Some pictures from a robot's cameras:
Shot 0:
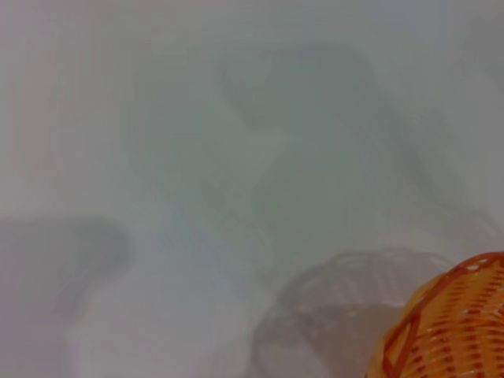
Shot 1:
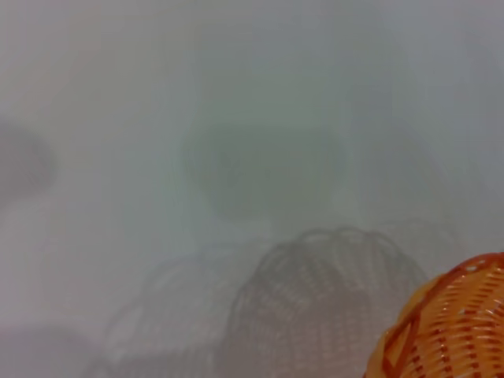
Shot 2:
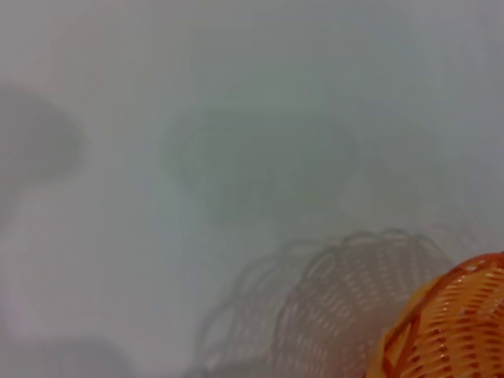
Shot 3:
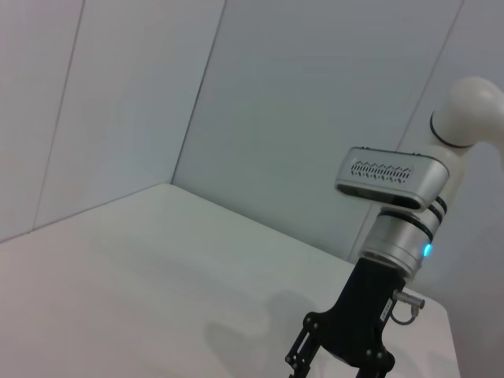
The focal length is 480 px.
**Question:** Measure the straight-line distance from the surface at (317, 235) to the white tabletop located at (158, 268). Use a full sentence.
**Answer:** The direct distance between the surface at (317, 235) and the white tabletop located at (158, 268) works out to 0.372 meters.

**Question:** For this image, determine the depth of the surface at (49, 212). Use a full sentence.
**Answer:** Measured from the camera, the surface at (49, 212) is 0.647 meters away.

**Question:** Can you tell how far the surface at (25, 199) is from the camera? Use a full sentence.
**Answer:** Seen from the camera, the surface at (25, 199) lies at a depth of 0.587 meters.

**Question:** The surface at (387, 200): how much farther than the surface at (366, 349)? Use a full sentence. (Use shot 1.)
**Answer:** The depth gap between the surface at (366, 349) and the farther surface at (387, 200) is 0.048 meters.

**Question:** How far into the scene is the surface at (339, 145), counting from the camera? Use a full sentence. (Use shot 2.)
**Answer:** Along the camera's viewing axis, the surface at (339, 145) is 0.267 meters out.

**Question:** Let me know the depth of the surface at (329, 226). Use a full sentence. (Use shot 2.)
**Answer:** Looking through the camera, the surface at (329, 226) is about 0.249 meters away.

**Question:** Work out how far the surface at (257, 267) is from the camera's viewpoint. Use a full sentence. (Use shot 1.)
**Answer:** The surface at (257, 267) lies at roughly 0.259 meters from the camera.

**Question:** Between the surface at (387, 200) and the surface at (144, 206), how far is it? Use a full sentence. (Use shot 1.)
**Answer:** A straight line from the surface at (144, 206) to the surface at (387, 200) would be 0.181 meters long.

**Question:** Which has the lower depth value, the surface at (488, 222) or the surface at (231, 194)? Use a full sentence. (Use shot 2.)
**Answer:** Of the surface at (488, 222) and the surface at (231, 194), the lower depth value goes to the surface at (231, 194).

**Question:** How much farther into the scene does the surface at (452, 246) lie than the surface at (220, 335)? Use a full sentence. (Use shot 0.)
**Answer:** Depth-wise, the surface at (452, 246) exceeds the surface at (220, 335) by 0.065 meters.

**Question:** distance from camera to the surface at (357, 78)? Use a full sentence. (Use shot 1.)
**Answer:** The distance from the camera to the surface at (357, 78) comes out to 0.352 meters.

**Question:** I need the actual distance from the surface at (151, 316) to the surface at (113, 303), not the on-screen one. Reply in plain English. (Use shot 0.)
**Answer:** Straight-line distance, the surface at (151, 316) to the surface at (113, 303): 0.019 meters.

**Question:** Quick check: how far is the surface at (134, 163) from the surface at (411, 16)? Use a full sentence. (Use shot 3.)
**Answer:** The surface at (411, 16) lies at a distance from the surface at (134, 163) of about 0.518 meters.

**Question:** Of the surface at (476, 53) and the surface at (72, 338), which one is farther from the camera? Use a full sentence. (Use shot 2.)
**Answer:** Comparing the surface at (476, 53) and the surface at (72, 338), the more distant object is the surface at (476, 53).

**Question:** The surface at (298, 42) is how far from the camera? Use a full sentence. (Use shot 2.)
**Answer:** From where the picture was taken, the surface at (298, 42) is about 0.265 meters away.

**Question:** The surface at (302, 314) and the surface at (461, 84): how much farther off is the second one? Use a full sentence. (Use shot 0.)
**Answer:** The distance from the camera to the surface at (461, 84) exceeds that to the surface at (302, 314) by 0.101 meters.

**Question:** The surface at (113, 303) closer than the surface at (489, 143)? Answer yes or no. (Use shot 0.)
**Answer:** yes

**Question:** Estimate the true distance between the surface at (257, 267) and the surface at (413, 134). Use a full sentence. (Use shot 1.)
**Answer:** In the real scene, the surface at (257, 267) and the surface at (413, 134) are separated by 0.189 meters, point to point.

